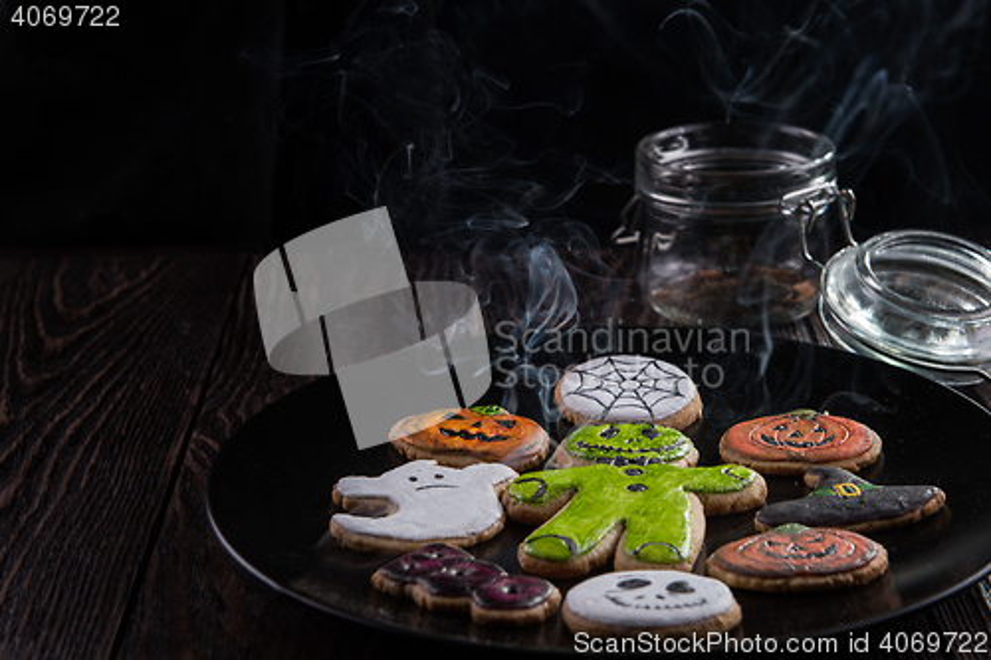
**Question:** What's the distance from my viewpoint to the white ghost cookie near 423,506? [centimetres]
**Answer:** 52.1 cm

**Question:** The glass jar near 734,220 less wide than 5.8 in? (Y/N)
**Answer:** Y

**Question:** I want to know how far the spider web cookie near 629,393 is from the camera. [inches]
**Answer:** 24.1 in

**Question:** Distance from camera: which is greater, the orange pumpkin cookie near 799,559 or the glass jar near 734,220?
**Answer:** The glass jar

